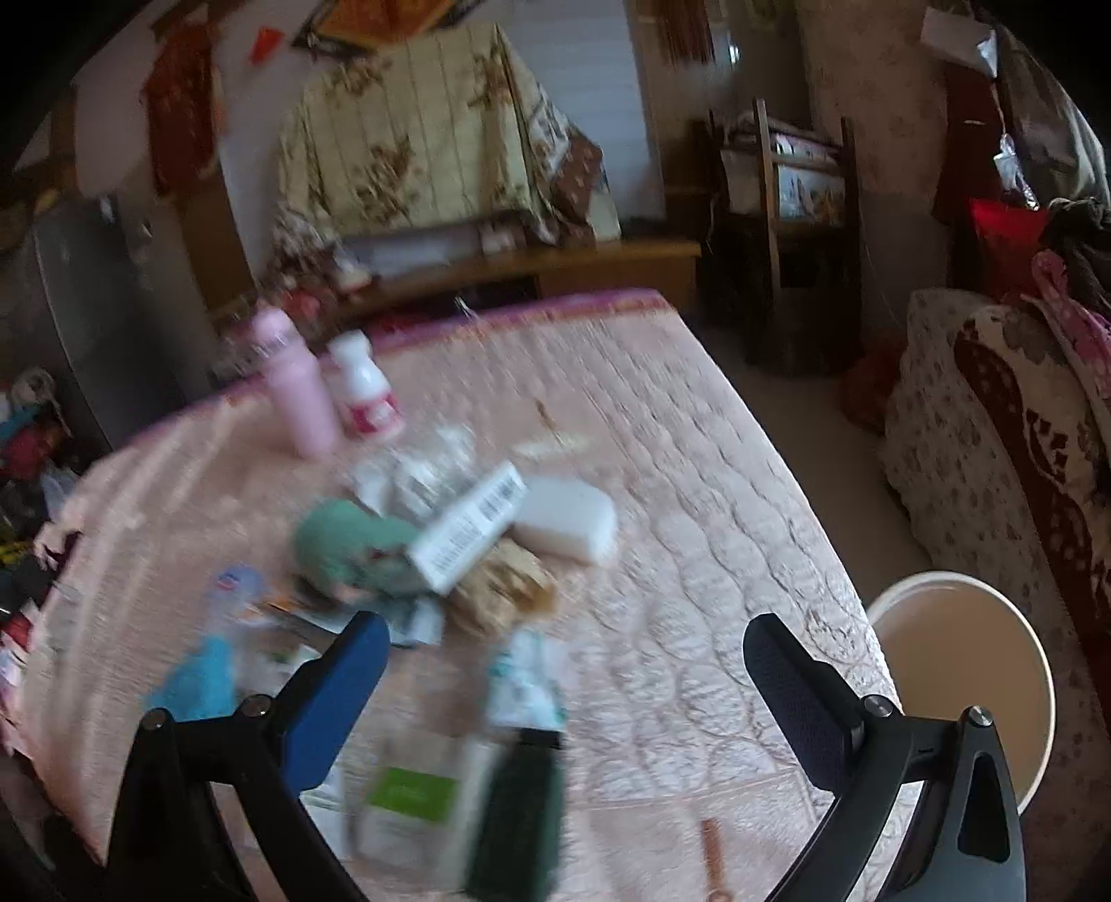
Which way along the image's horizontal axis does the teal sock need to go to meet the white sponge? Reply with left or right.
Right
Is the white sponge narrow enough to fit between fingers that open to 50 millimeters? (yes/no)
No
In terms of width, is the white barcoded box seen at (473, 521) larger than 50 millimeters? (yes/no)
No
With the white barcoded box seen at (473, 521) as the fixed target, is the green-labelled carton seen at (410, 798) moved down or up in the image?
Up
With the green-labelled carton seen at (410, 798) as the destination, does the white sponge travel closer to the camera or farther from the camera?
Closer
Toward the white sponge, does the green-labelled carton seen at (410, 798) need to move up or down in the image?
Up
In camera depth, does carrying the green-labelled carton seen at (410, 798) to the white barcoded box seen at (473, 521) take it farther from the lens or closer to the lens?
Farther
